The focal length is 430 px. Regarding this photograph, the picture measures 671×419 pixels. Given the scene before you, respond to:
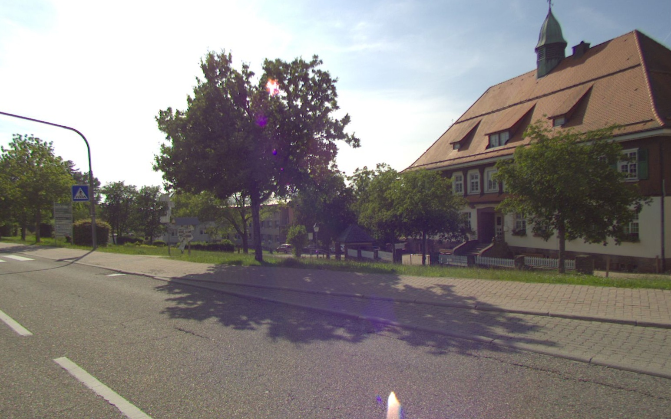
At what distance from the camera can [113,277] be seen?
12.0 m

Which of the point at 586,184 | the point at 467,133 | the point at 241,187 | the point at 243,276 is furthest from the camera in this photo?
the point at 467,133

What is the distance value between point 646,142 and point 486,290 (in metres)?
24.8

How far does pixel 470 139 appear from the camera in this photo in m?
44.0

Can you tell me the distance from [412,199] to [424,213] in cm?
284

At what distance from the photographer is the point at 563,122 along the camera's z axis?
3350 centimetres

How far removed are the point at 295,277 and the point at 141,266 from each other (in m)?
6.15

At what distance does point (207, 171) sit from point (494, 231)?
3271cm

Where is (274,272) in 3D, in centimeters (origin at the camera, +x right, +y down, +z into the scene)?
(-161, 160, 1129)

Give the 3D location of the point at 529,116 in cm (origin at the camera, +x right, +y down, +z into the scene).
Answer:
(1626, -767, 3818)

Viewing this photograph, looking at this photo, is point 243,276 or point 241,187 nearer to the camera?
point 243,276

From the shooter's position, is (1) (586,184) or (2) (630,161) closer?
(1) (586,184)

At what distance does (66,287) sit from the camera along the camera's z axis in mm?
9853

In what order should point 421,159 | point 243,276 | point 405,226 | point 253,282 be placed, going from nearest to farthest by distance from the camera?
point 253,282, point 243,276, point 405,226, point 421,159

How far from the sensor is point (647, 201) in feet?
88.3

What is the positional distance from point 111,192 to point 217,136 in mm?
48812

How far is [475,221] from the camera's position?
40.5 meters

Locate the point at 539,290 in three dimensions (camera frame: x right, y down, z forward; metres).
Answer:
(3.57, 1.39, 7.95)

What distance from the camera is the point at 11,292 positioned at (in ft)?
29.6

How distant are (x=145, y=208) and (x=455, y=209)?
41305 mm

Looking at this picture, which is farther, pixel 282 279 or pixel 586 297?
pixel 282 279

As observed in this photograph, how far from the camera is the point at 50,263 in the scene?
51.7 feet

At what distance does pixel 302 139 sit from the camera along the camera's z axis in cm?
1135
